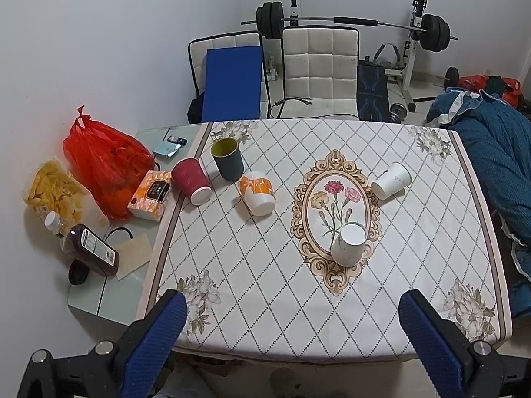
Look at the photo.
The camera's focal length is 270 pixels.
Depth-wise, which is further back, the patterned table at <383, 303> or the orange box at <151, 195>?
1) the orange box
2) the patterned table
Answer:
1
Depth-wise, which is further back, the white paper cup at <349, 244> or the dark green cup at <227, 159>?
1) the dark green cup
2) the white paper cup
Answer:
1
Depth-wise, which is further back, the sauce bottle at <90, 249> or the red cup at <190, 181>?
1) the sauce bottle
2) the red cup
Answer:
2
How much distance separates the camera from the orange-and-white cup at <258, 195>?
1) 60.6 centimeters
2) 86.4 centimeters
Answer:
1
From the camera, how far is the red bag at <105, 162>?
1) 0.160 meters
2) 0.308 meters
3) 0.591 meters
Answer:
3
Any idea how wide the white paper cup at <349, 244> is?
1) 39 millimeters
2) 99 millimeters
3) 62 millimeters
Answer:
3
